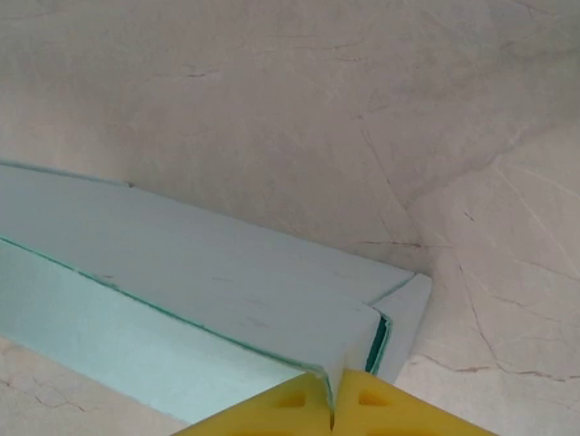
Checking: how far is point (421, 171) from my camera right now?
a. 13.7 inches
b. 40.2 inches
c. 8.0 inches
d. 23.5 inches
c. 8.0 inches

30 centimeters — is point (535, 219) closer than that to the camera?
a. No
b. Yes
b. Yes

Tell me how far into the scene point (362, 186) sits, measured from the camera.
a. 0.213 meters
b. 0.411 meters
a. 0.213 meters

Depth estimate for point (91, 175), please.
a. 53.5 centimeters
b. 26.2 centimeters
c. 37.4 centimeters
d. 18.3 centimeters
b. 26.2 centimeters

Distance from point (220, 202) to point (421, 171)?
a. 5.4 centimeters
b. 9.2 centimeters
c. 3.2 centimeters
b. 9.2 centimeters

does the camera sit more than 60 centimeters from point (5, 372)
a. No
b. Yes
a. No

